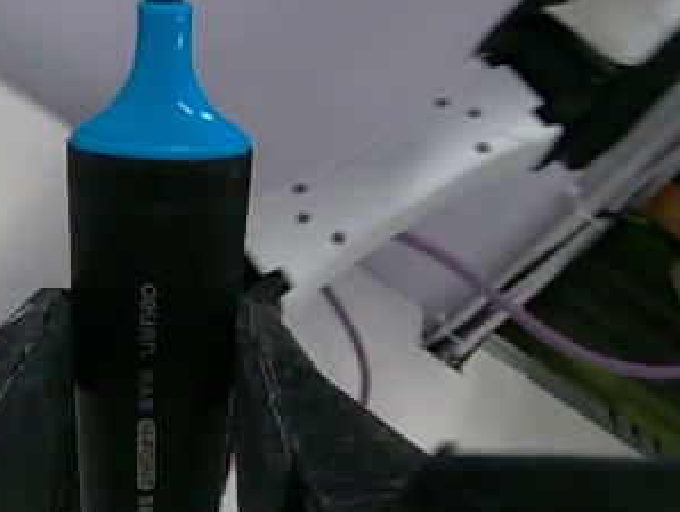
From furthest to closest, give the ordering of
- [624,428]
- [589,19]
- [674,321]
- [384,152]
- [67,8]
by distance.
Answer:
[674,321] → [624,428] → [67,8] → [384,152] → [589,19]

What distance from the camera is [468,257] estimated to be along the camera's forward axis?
815mm

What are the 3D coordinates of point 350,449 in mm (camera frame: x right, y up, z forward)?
(1, -18, 86)

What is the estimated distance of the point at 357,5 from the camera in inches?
27.69

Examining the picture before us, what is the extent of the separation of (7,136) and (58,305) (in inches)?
23.15

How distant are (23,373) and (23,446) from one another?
1.9 cm

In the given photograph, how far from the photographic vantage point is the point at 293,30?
2.354 ft

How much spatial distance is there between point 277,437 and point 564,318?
314.3 cm

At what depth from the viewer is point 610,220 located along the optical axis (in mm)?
750

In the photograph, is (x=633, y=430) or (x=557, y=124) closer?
(x=557, y=124)

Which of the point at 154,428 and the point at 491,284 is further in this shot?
the point at 491,284

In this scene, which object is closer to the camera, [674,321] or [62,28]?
[62,28]

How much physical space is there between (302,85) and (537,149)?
0.892 ft

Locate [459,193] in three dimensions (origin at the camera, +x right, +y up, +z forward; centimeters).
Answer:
(6.4, 3.5, 51.3)

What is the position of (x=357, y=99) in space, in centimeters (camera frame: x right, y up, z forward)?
(1.2, 12.9, 74.8)

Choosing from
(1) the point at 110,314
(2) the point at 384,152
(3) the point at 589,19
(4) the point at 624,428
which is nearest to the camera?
(1) the point at 110,314

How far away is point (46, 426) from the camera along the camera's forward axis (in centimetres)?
8.8

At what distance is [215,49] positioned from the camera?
2.392 feet

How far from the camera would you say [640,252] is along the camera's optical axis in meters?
4.062

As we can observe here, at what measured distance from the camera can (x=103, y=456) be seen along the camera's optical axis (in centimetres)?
8.5

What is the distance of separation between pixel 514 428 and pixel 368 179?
0.405 meters

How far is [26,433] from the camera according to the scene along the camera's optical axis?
8.6 cm

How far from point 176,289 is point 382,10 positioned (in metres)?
0.609
